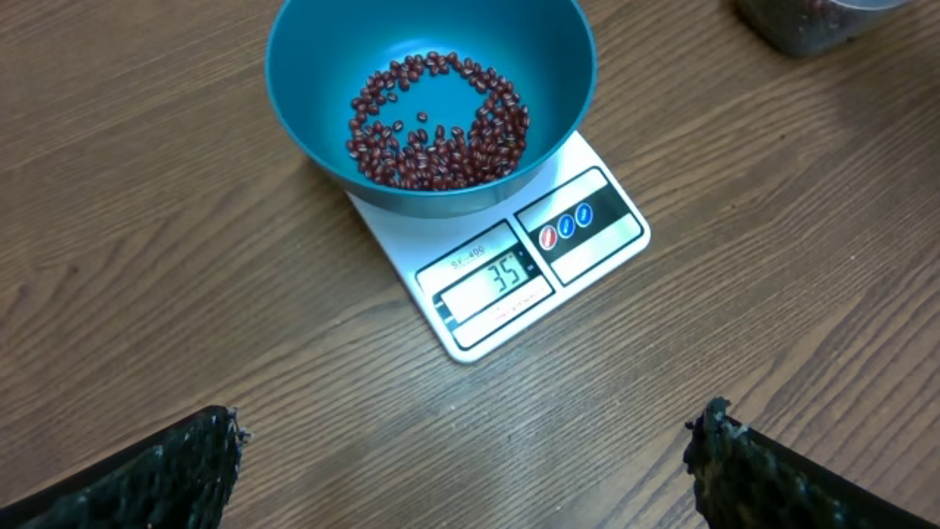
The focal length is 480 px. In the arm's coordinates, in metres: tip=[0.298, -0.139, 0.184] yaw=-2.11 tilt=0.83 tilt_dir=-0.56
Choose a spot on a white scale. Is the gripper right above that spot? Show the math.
White scale: pixel (494, 263)
Spot straight below the gripper: (460, 445)
Gap right in the picture: about 0.019 m
Gap up in the picture: about 0.105 m
Picture right, in the arm's axes = (cos(yaw), sin(yaw)) = (cos(-2.11), sin(-2.11)) = (-0.513, -0.858)
Picture up, in the arm's axes = (-sin(yaw), cos(yaw)) = (0.858, -0.513)
Move = gap right * picture right + gap up * picture up = 0.019 * (-0.513, -0.858) + 0.105 * (0.858, -0.513) = (0.080, -0.070) m
Goal = tip + move = (0.298, -0.139) + (0.080, -0.070) = (0.378, -0.209) m
Distance to move = sqrt(0.080^2 + (-0.070)^2) = 0.106 m
Lined up (within 0.02 m)? 0.106 >= 0.02, so no
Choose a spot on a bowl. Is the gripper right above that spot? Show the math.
Bowl: pixel (338, 41)
Spot straight below the gripper: (460, 445)
Gap right in the picture: about -0.078 m
Gap up in the picture: about 0.224 m
Picture right, in the arm's axes = (cos(yaw), sin(yaw)) = (cos(-2.11), sin(-2.11)) = (-0.513, -0.858)
Picture up, in the arm's axes = (-sin(yaw), cos(yaw)) = (0.858, -0.513)
Move = gap right * picture right + gap up * picture up = -0.078 * (-0.513, -0.858) + 0.224 * (0.858, -0.513) = (0.232, -0.048) m
Goal = tip + move = (0.298, -0.139) + (0.232, -0.048) = (0.530, -0.187) m
Distance to move = sqrt(0.232^2 + (-0.048)^2) = 0.237 m
Lined up (within 0.02 m)? 0.237 >= 0.02, so no
